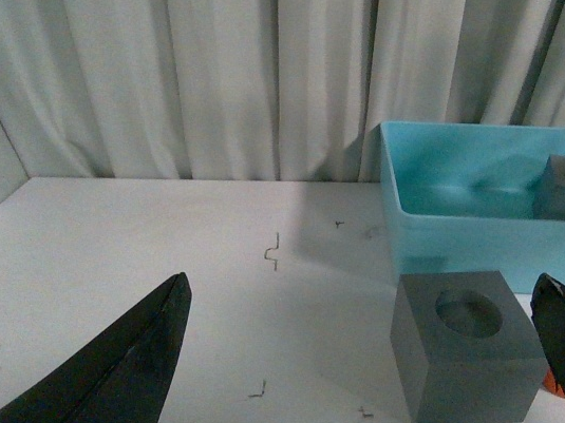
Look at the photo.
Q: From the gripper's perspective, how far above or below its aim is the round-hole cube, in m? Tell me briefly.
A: 0.178 m down in the wrist view.
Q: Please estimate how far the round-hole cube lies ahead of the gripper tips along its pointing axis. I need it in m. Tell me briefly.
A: Approximately 0.114 m.
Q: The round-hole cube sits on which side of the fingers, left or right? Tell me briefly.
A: Right, as far as I can tell.
